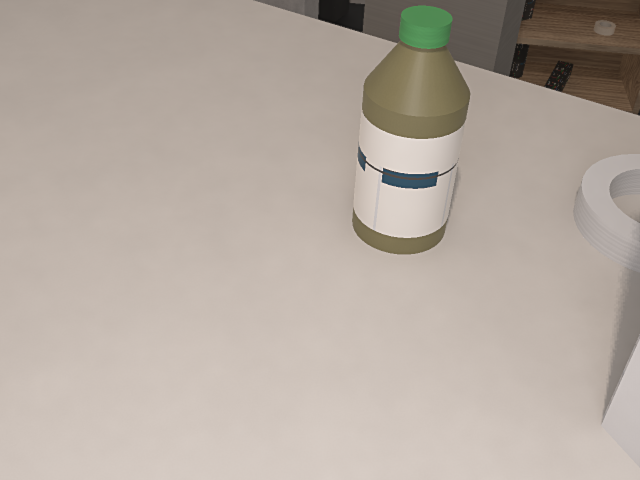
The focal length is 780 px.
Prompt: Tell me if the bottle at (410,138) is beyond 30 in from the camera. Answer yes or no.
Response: no

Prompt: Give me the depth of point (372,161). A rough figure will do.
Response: 20 in

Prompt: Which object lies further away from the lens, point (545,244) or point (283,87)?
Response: point (283,87)

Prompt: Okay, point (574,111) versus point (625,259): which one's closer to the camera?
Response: point (625,259)

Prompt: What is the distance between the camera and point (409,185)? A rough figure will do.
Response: 20 in

